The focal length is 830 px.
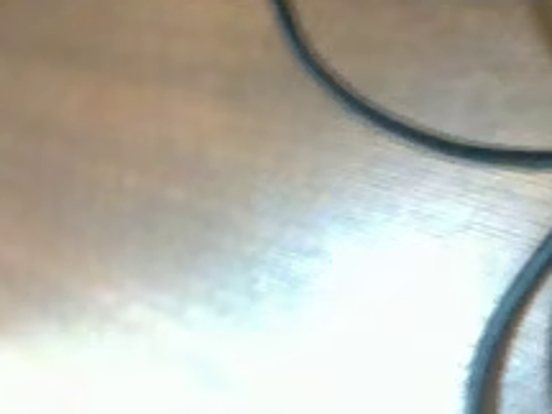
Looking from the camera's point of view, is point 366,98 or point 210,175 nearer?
point 366,98

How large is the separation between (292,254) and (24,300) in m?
0.29

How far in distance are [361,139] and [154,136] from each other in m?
0.14

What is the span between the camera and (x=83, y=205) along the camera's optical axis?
18.91 inches

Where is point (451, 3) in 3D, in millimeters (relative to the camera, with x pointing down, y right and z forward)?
(-63, 54, 248)

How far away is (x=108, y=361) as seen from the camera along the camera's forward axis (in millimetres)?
485

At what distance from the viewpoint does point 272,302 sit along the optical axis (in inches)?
13.83

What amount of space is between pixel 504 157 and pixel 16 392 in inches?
18.31

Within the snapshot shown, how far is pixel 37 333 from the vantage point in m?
0.56

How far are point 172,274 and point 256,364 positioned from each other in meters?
0.07

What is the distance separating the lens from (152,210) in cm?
41.8

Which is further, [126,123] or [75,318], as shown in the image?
[75,318]

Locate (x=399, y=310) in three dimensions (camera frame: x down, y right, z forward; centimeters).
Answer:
(3.6, 4.4, 29.0)

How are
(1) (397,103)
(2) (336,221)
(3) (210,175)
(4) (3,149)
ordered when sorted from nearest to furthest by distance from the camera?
(1) (397,103) → (2) (336,221) → (3) (210,175) → (4) (3,149)

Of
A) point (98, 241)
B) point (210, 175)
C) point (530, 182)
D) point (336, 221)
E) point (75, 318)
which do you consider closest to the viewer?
point (530, 182)

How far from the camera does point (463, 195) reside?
0.26m

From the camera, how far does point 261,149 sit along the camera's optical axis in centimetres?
33.9

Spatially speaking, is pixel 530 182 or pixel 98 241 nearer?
pixel 530 182

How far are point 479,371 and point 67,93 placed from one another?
29.7 cm

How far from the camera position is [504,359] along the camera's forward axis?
10.08 inches

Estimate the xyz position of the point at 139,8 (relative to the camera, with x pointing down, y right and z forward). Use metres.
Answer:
(-0.094, -0.063, 0.398)

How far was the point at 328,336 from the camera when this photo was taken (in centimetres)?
32.5

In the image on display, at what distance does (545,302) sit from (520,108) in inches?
2.28
